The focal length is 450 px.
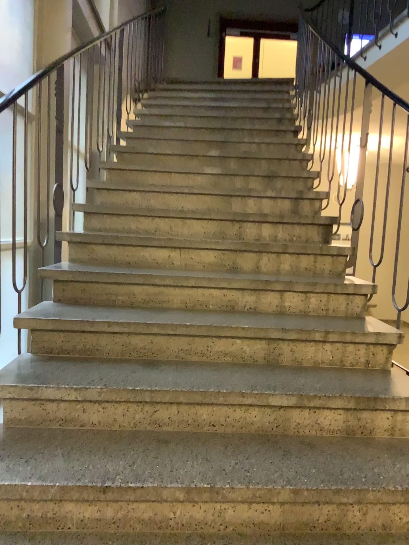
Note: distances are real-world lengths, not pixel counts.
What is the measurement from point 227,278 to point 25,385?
109cm

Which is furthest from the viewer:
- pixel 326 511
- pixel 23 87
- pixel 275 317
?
pixel 23 87

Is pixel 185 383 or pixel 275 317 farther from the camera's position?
pixel 275 317

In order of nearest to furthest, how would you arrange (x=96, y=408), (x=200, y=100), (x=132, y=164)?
(x=96, y=408), (x=132, y=164), (x=200, y=100)

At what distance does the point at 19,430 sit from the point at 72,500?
38cm

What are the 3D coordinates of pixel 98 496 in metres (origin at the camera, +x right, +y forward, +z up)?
(-0.30, 1.28, -0.65)

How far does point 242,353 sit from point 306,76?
117 inches

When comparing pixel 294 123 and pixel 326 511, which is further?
pixel 294 123

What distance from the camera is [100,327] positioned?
6.14 ft

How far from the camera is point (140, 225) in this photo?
2.69 meters

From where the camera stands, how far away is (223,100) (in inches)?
191

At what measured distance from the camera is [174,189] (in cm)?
303

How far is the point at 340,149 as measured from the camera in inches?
112

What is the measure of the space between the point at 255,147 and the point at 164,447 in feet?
9.36

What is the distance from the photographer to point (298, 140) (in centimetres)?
396

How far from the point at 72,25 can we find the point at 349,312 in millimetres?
2700

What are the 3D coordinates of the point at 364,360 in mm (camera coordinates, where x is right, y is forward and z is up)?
(684, 1928, -398)

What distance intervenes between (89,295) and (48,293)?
0.73ft

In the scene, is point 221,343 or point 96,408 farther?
point 221,343

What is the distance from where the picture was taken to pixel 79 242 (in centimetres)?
253

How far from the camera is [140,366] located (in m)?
1.82

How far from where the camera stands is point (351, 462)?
145 centimetres

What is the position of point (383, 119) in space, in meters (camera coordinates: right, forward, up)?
(0.89, 2.24, 0.73)
